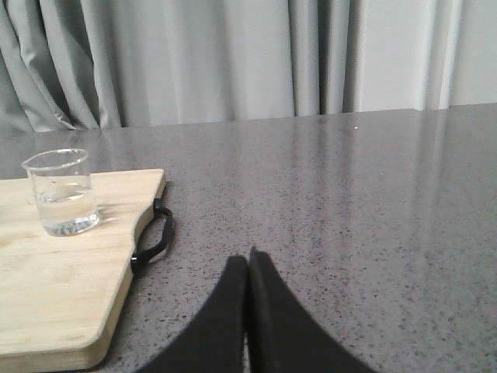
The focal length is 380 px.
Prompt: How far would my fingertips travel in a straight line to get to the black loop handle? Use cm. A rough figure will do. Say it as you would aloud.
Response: nineteen centimetres

